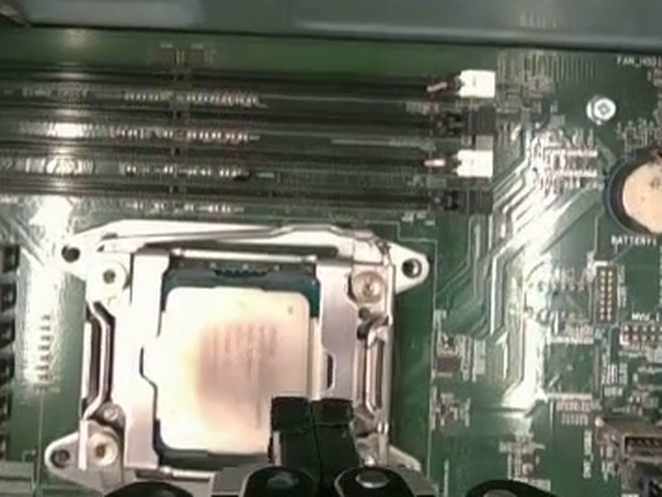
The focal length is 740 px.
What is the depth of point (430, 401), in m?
0.20
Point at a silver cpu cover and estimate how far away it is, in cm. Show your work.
Location: (216, 321)
Endpoints: (83, 353), (388, 363)
Size in pixels = √((388 − 83)² + (363 − 353)²) = 305 px
Real size ≈ 8.2 cm
Distance = focal length × real size / size in pixels = 740 × 8.2 / 305 = 19.9 cm
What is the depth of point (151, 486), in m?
0.11
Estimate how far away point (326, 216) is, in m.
0.20
